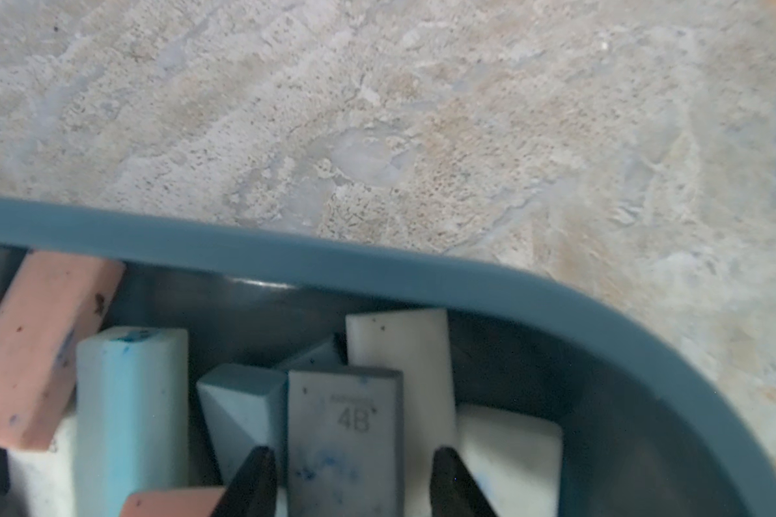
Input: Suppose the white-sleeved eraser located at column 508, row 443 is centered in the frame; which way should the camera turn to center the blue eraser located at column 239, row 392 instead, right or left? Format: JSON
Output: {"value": "left"}
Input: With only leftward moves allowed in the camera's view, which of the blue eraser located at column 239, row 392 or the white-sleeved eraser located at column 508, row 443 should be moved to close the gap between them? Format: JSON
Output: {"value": "the white-sleeved eraser"}
